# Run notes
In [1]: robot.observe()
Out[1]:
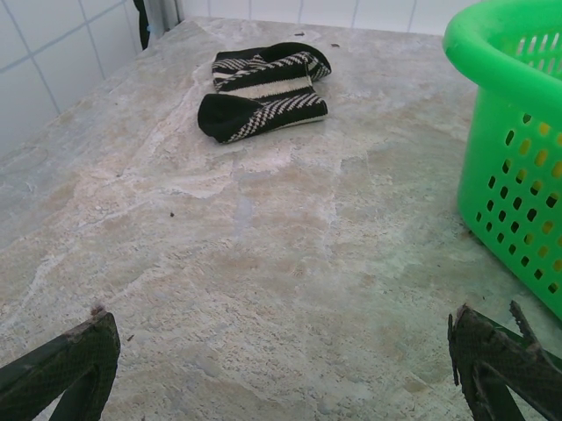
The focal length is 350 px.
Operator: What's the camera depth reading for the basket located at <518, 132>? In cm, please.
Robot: ~13.6 cm
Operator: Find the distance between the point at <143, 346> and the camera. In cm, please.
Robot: ~14.3 cm
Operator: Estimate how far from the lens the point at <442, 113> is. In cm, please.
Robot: ~28.4 cm
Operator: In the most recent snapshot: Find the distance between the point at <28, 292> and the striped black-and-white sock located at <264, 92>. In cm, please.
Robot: ~20.1 cm
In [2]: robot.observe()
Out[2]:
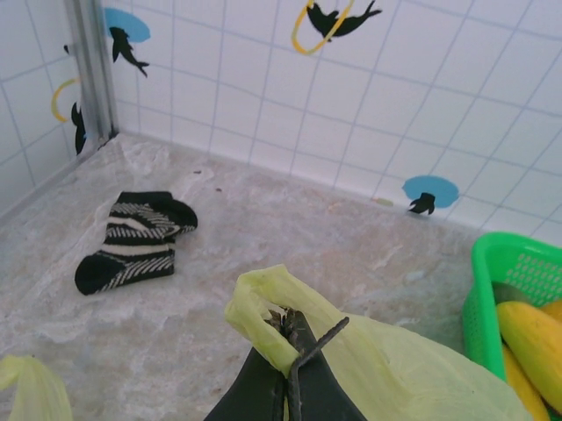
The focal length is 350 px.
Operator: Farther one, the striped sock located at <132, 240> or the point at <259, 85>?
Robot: the point at <259, 85>
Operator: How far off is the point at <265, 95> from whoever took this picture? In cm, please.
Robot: ~52.7 cm
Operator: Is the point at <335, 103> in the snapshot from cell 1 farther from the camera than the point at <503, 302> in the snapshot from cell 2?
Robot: nope
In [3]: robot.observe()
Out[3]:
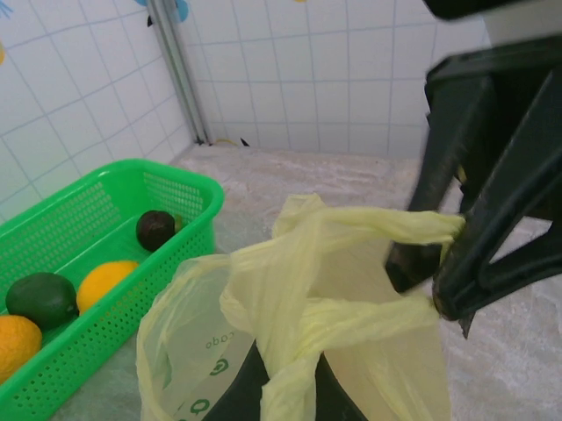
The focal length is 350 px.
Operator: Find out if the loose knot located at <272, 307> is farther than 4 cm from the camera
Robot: yep
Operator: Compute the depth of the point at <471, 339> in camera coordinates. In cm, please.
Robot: ~34.3 cm
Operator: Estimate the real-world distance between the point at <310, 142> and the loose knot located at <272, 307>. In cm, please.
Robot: ~69.7 cm
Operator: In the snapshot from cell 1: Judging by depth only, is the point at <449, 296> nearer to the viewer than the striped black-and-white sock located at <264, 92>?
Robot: yep
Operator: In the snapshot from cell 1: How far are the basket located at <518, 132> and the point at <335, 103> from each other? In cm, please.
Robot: ~17.5 cm
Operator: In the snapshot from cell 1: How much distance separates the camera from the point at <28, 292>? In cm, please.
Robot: ~16.1 cm
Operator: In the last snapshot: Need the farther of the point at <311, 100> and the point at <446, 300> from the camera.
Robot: the point at <311, 100>
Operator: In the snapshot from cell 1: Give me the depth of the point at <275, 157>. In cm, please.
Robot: ~23.7 cm
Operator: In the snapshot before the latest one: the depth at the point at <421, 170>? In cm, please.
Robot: ~54.7 cm
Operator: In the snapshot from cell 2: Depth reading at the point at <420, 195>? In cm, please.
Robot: ~57.7 cm
